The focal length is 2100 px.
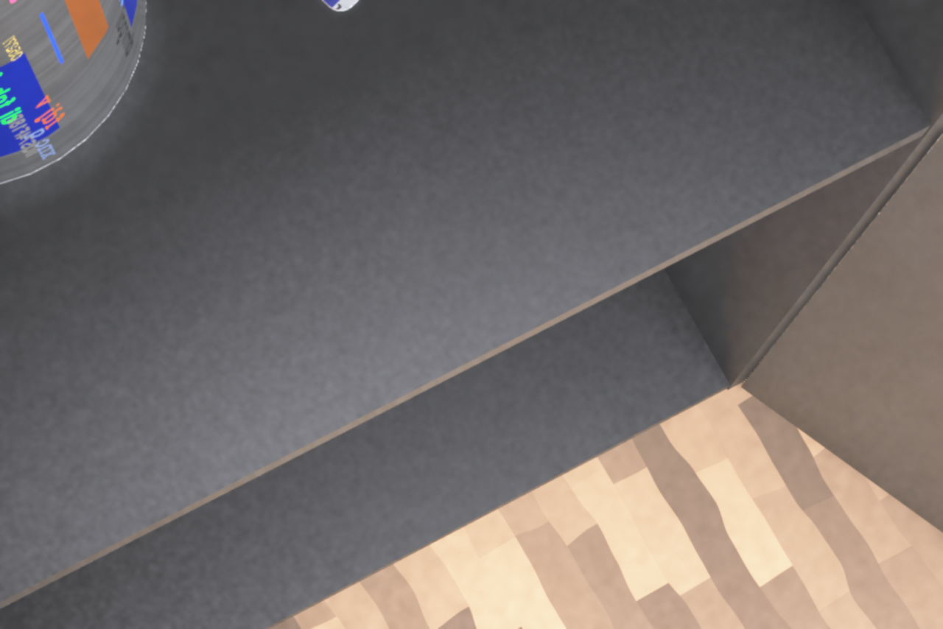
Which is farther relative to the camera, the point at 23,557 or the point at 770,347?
the point at 770,347

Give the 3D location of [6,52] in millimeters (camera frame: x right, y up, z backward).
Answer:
(-79, 45, -359)

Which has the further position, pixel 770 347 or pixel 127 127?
pixel 770 347

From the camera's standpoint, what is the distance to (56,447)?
0.41 meters

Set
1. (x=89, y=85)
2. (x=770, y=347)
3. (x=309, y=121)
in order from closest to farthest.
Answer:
(x=89, y=85) → (x=309, y=121) → (x=770, y=347)

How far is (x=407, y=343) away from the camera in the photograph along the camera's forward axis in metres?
0.41

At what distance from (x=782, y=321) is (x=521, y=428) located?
0.11 m

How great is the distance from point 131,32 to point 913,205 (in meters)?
0.18

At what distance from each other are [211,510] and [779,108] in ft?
0.97

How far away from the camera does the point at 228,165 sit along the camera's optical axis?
42.2 centimetres

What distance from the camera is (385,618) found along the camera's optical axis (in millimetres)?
666

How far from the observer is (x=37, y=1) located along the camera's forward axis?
1.153 feet

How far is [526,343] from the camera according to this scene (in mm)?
683

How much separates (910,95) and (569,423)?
0.870 feet

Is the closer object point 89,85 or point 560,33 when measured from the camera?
point 89,85

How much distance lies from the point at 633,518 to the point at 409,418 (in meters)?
0.08

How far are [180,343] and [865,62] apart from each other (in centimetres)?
15.1

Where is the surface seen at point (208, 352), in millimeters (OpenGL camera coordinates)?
(-52, -7, -412)

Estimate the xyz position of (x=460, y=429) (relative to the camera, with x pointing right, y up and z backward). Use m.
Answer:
(-0.003, -0.037, -0.675)

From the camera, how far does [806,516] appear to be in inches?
26.73

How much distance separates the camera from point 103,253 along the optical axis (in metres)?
0.42

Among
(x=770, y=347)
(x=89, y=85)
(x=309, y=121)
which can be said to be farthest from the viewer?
(x=770, y=347)

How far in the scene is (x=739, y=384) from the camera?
0.69 m
